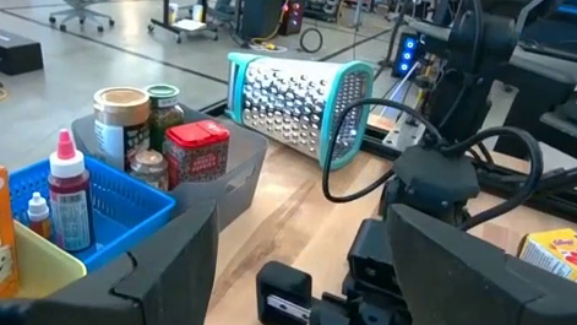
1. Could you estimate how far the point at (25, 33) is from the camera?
approximately 350.2 cm
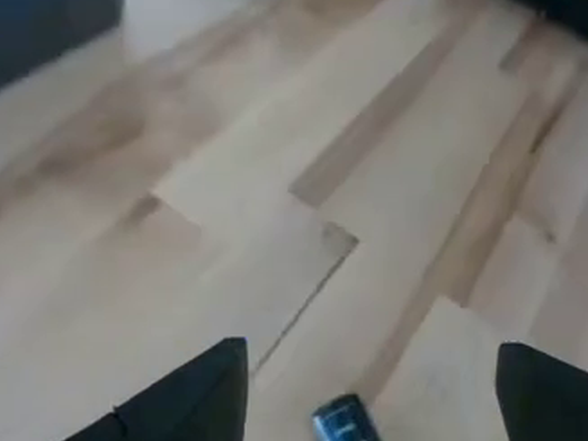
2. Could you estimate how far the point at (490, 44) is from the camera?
approximately 39.5 cm
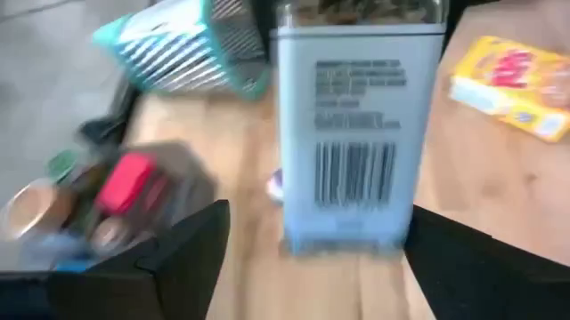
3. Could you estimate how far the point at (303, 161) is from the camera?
approximately 8.5 cm
